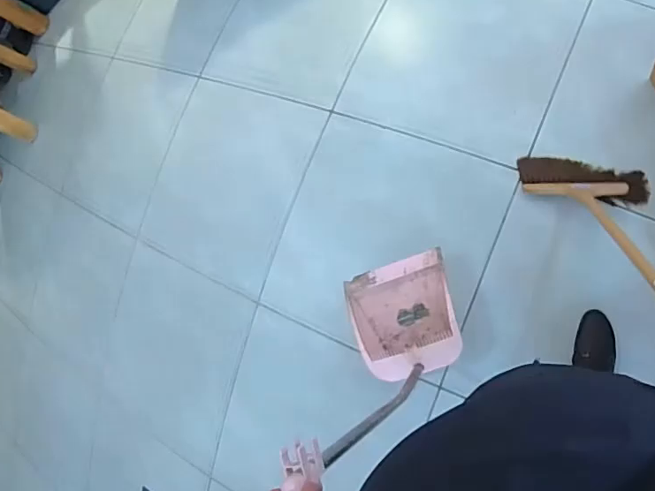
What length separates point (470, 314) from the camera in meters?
1.37

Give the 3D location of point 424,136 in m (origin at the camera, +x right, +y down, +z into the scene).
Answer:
(0.261, -0.303, 1.473)

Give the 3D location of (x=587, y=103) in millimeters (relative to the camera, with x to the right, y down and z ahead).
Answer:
(671, -396, 1300)

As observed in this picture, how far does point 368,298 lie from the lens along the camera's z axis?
52.11 inches

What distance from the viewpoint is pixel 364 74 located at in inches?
62.72

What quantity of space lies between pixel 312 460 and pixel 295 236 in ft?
3.42

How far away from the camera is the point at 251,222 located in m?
1.69

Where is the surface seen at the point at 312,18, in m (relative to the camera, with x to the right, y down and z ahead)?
(-0.093, -0.751, 1.720)

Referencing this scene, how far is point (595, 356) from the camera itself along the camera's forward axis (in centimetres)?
118.8

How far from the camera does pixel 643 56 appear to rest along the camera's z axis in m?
1.24

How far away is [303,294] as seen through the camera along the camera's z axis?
5.238 ft

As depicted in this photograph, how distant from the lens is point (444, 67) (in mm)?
1481

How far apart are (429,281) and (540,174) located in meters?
0.41

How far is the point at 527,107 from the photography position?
1.37m
